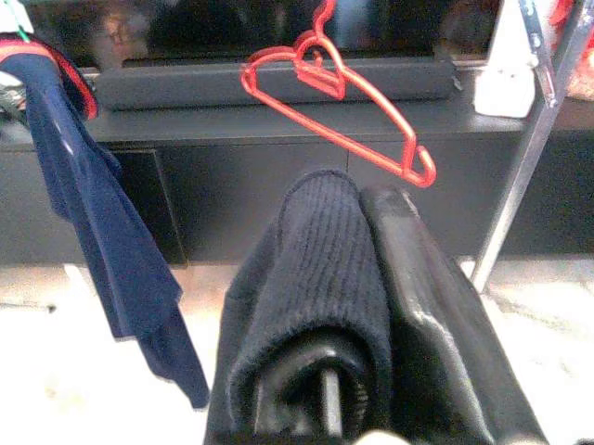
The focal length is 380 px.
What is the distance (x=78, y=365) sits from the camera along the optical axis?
3.033ft

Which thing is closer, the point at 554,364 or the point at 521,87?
the point at 521,87

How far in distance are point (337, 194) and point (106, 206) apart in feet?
1.370

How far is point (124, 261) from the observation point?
1.501 ft

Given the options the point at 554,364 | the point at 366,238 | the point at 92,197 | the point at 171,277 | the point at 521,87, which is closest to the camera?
the point at 366,238

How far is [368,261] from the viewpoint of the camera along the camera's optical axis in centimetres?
6.2

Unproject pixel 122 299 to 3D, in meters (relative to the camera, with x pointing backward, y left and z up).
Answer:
(-0.470, 0.223, -0.103)

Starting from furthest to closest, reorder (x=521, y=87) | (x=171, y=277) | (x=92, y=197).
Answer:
(x=521, y=87), (x=171, y=277), (x=92, y=197)

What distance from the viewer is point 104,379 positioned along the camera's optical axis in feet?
2.936

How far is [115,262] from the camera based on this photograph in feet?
1.471

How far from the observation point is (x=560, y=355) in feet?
3.023

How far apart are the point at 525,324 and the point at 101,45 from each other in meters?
1.279

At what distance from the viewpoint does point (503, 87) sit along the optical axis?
0.711m

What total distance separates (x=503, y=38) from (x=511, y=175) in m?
0.377

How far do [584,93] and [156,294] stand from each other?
3.044 ft

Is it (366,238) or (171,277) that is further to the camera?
(171,277)

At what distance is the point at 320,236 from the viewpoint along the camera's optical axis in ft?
0.209

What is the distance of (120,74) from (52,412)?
76.8cm

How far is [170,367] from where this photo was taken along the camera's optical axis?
24.95 inches

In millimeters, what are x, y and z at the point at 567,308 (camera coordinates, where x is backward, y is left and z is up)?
(-1036, -750, -251)

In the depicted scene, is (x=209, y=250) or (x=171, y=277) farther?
(x=209, y=250)

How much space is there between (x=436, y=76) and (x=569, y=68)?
440 millimetres

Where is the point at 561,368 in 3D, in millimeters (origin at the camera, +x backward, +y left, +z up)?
(-895, -633, -362)
